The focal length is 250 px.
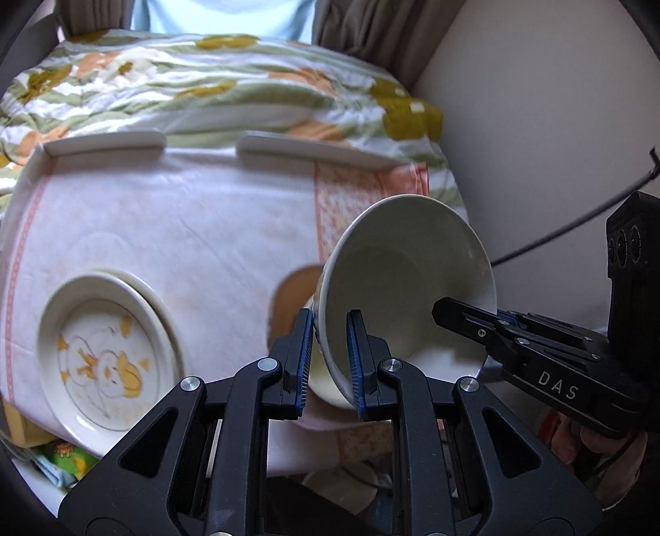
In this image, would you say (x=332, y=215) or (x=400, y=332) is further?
(x=332, y=215)

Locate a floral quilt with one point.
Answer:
[206, 83]

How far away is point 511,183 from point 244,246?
80.6 centimetres

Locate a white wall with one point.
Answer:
[536,124]

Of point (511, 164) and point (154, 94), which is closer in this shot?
point (154, 94)

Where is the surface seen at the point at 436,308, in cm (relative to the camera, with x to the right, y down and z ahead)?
(6.9, 3.5, 15.3)

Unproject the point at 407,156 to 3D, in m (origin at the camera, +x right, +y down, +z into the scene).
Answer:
(0.232, -0.290, 0.696)

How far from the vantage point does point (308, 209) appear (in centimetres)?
32.8

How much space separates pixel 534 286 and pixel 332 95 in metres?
0.898

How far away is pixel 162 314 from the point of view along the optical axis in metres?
0.185

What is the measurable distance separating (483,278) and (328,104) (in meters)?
0.748

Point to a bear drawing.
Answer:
(103,355)

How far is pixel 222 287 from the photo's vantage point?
250 millimetres

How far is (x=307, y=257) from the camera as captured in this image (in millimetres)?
300

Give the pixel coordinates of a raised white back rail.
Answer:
(107, 142)

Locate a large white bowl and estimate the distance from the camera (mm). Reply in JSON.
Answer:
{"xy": [408, 285], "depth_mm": 160}

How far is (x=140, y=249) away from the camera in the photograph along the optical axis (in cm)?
22.8

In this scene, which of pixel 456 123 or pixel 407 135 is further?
pixel 456 123

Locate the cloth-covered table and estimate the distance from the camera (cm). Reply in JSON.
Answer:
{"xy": [185, 215], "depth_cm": 26.5}

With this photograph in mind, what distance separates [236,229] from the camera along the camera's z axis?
28.2cm

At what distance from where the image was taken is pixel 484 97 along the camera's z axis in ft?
2.335

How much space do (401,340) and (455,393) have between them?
88 mm

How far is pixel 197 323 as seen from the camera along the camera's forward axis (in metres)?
0.225
